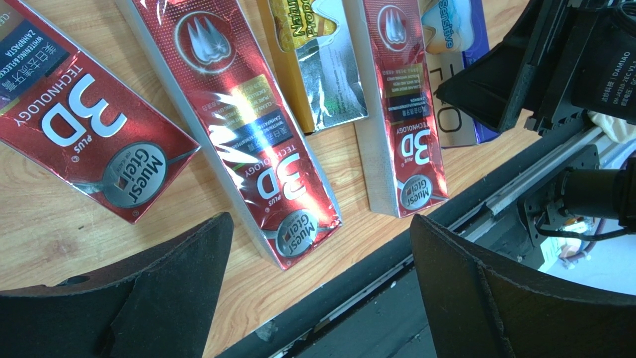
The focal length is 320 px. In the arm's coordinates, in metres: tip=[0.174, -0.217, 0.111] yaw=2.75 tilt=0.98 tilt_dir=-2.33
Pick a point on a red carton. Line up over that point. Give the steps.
Red carton: pixel (398, 139)
Spot straight below the gripper: (272, 212)
Gap right in the image: about 0.101 m
Gap up in the image: about 0.054 m
Image right, in the arm's axes = (cos(yaw), sin(yaw)) = (cos(2.75), sin(2.75)) = (-0.924, 0.382)
Image up, in the arm's axes = (-sin(yaw), cos(yaw)) = (-0.382, -0.924)
Move = gap right * image right + gap up * image up = 0.101 * (-0.924, 0.382) + 0.054 * (-0.382, -0.924) = (-0.114, -0.011) m
Goal = tip + move = (0.174, -0.217) + (-0.114, -0.011) = (0.060, -0.228) m
Distance to move = sqrt((-0.114)^2 + (-0.011)^2) = 0.115 m
Lined up to begin with (within 0.02 m)? 0.115 >= 0.02, so no
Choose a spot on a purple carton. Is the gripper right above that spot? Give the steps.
Purple carton: pixel (453, 21)
Spot straight below the gripper: (272, 212)
Gap right in the image: about 0.155 m
Gap up in the image: about 0.157 m
Image right, in the arm's axes = (cos(yaw), sin(yaw)) = (cos(2.75), sin(2.75)) = (-0.924, 0.382)
Image up, in the arm's axes = (-sin(yaw), cos(yaw)) = (-0.382, -0.924)
Move = gap right * image right + gap up * image up = 0.155 * (-0.924, 0.382) + 0.157 * (-0.382, -0.924) = (-0.203, -0.086) m
Goal = tip + move = (0.174, -0.217) + (-0.203, -0.086) = (-0.029, -0.303) m
Distance to move = sqrt((-0.203)^2 + (-0.086)^2) = 0.220 m
Lined up (within 0.02 m)? 0.220 >= 0.02, so no
